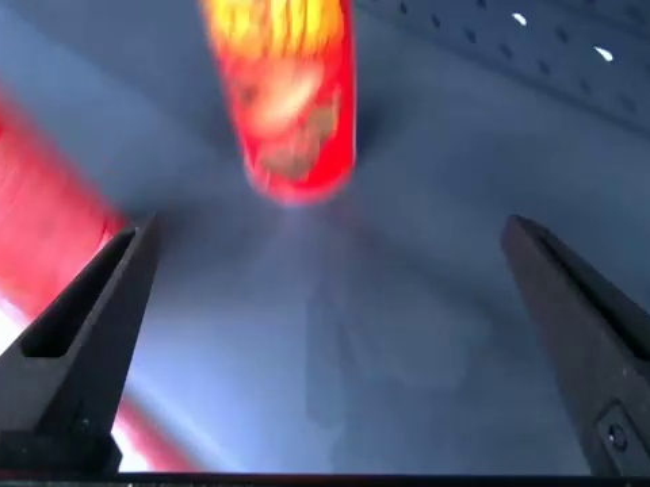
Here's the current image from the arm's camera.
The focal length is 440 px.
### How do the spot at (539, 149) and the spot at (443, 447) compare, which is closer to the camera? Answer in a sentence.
Of the spot at (539, 149) and the spot at (443, 447), the shallower in depth is the spot at (443, 447).

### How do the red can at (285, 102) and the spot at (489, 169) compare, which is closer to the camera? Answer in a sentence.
Of the red can at (285, 102) and the spot at (489, 169), the shallower in depth is the red can at (285, 102).

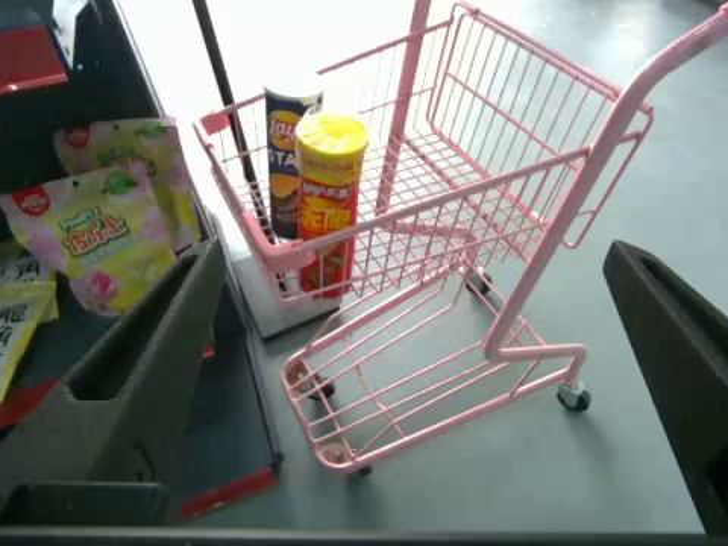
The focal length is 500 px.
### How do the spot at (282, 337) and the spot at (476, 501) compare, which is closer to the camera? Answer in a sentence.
Of the spot at (282, 337) and the spot at (476, 501), the shallower in depth is the spot at (476, 501).

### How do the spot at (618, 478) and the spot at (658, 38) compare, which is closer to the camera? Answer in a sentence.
Of the spot at (618, 478) and the spot at (658, 38), the shallower in depth is the spot at (618, 478).

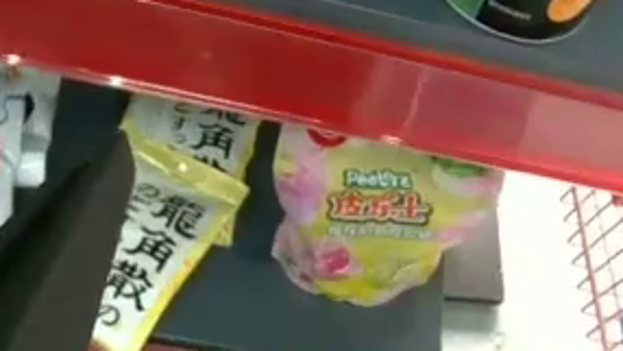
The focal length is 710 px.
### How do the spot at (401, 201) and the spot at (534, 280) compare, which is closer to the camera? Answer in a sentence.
Of the spot at (401, 201) and the spot at (534, 280), the shallower in depth is the spot at (401, 201).

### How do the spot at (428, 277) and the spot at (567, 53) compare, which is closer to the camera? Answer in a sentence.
Of the spot at (428, 277) and the spot at (567, 53), the shallower in depth is the spot at (567, 53).

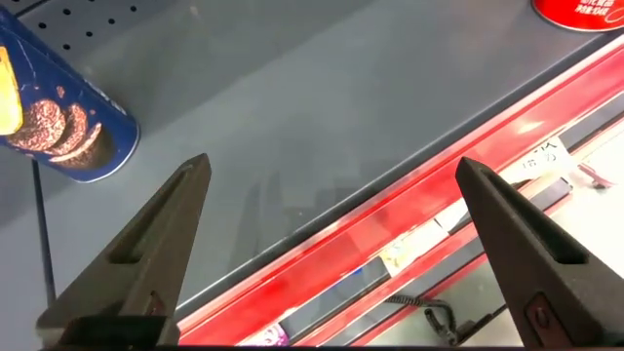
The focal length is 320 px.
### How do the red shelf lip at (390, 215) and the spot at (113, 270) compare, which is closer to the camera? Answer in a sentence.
Of the red shelf lip at (390, 215) and the spot at (113, 270), the shallower in depth is the spot at (113, 270).

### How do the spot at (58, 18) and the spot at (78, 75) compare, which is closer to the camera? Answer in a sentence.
Of the spot at (58, 18) and the spot at (78, 75), the shallower in depth is the spot at (78, 75).

